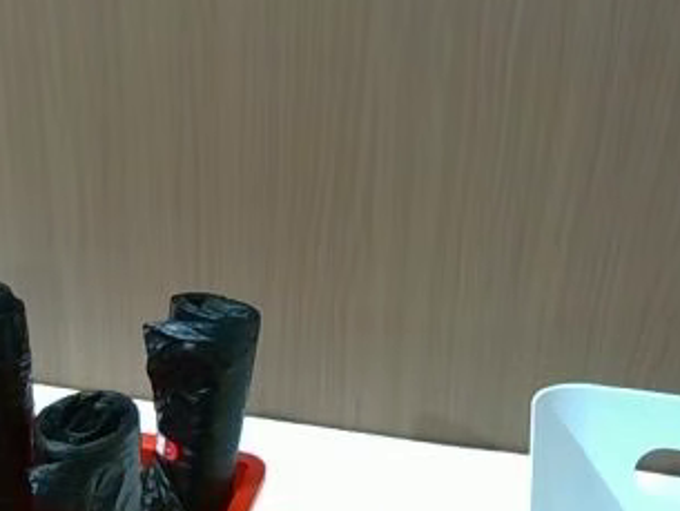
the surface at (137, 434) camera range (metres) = 0.33
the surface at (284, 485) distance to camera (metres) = 0.58
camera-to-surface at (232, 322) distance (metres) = 0.42
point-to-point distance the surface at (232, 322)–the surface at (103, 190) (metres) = 0.24
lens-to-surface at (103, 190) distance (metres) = 0.62
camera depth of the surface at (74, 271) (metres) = 0.64
